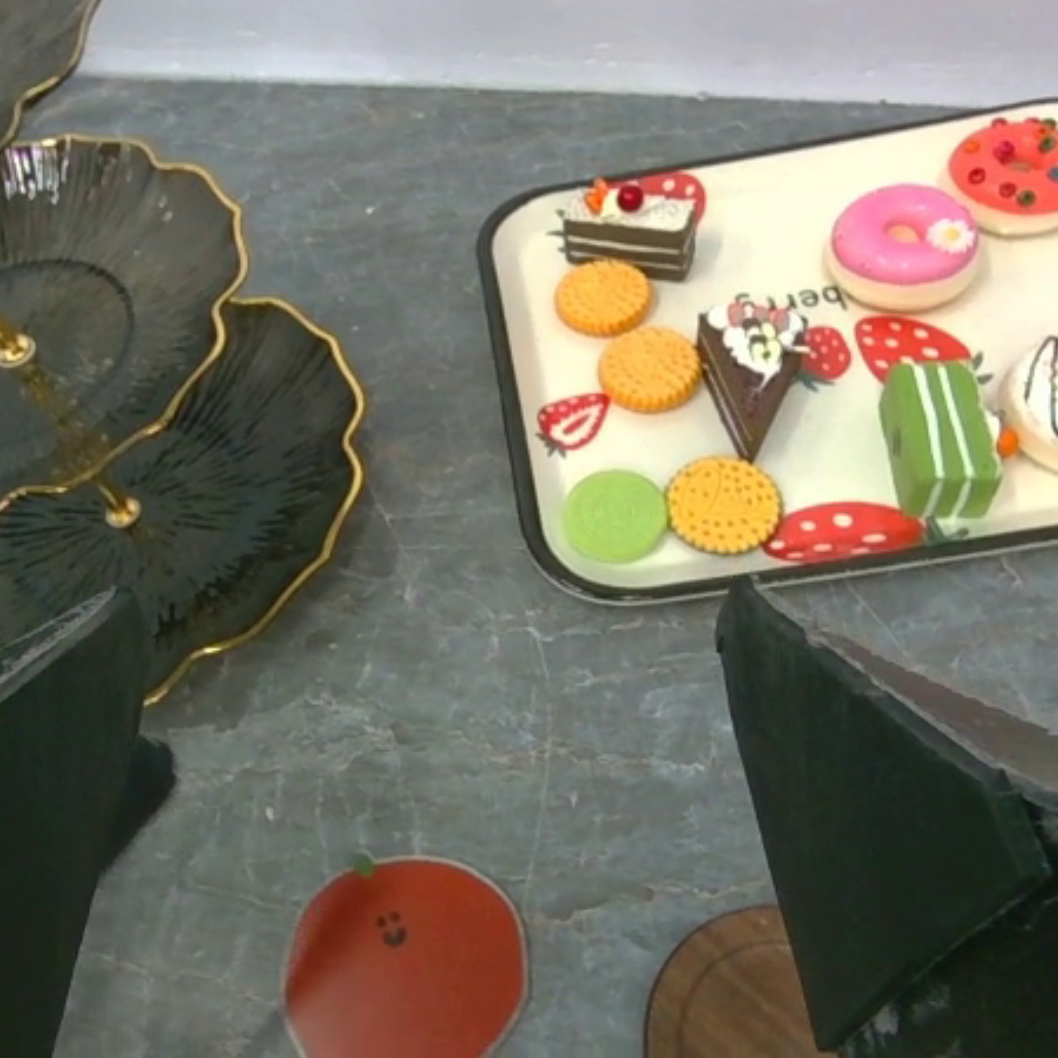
### Figure out whether the green cake slice at (936, 420) or the red donut at (1019, 168) is nearer the camera.
[A] the green cake slice [B] the red donut
[A]

### How broad is the green macaron at (618, 510)?
[A] 3 centimeters [B] 4 centimeters [C] 7 centimeters
[B]

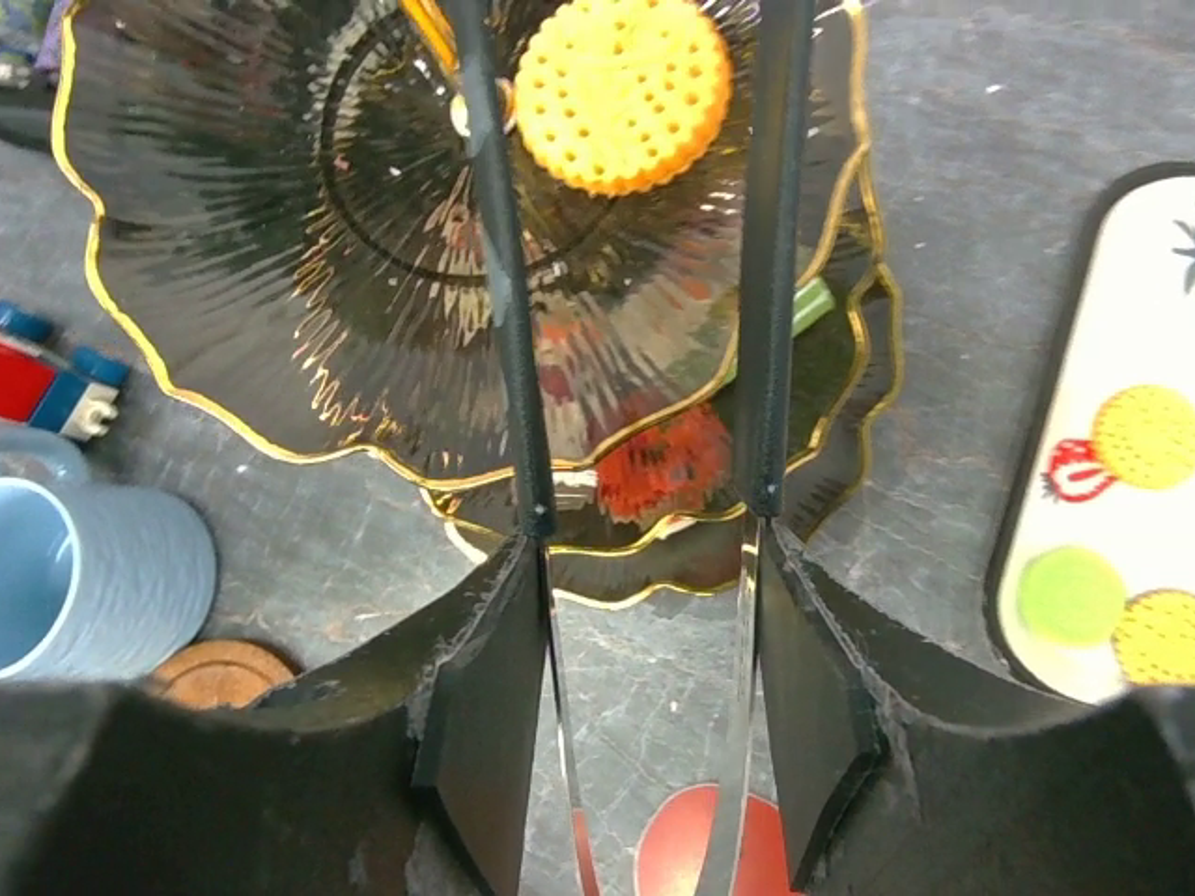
### How broad is the green biscuit at (1070, 587)?
[A] 12 centimeters [B] 5 centimeters [C] 7 centimeters [D] 3 centimeters
[B]

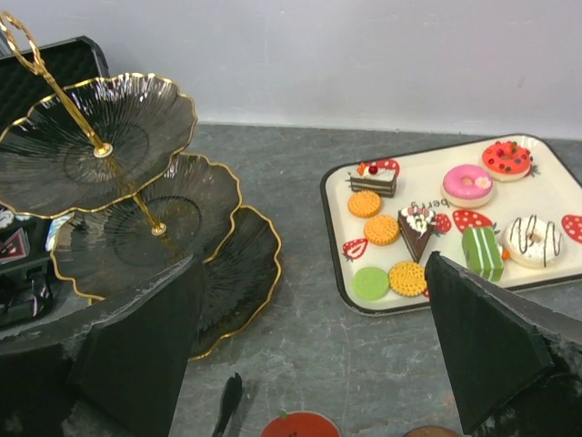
### How broad is the red donut at (506, 159)?
[A] 4 centimeters [B] 1 centimeter [C] 7 centimeters [D] 2 centimeters
[C]

